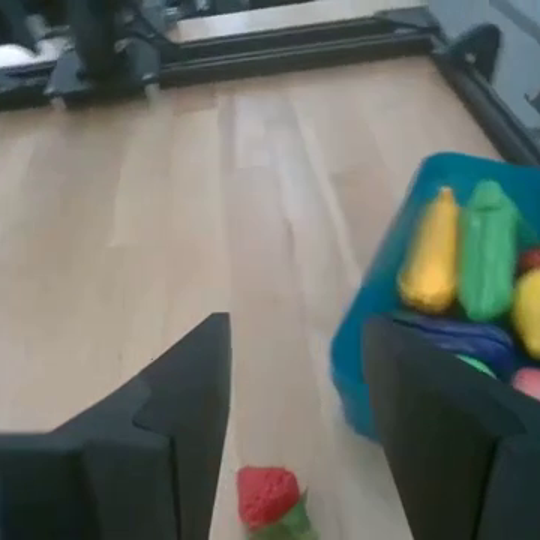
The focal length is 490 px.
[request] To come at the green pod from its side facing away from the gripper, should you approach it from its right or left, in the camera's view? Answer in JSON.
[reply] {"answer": "right"}
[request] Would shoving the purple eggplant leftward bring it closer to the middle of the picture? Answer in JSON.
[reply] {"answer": "yes"}
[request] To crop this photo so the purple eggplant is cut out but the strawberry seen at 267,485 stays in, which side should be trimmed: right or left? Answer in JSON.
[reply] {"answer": "right"}
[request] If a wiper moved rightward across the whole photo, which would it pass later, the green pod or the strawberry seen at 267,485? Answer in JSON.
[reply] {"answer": "the green pod"}
